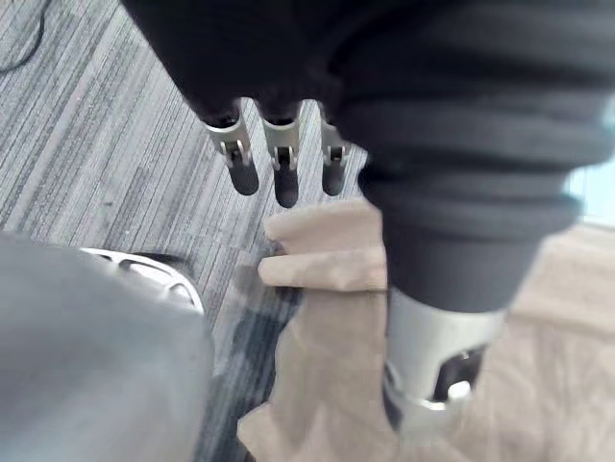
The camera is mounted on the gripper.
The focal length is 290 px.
Query: Ranking pixel (399, 361) and pixel (527, 165) by distance from the camera, which comes out farther?
Result: Between pixel (527, 165) and pixel (399, 361), the one that lies farther from the camera is pixel (399, 361).
Query: Is pixel (475, 243) or is pixel (33, 412) the farther one from the camera?
Result: Checking pixel (475, 243) against pixel (33, 412), the farther from the camera turns out to be pixel (33, 412).
Query: Could you tell me how far apart pixel (33, 412) and pixel (44, 183) really are?
Result: In the real scene, pixel (33, 412) and pixel (44, 183) are separated by 20.4 inches, point to point.
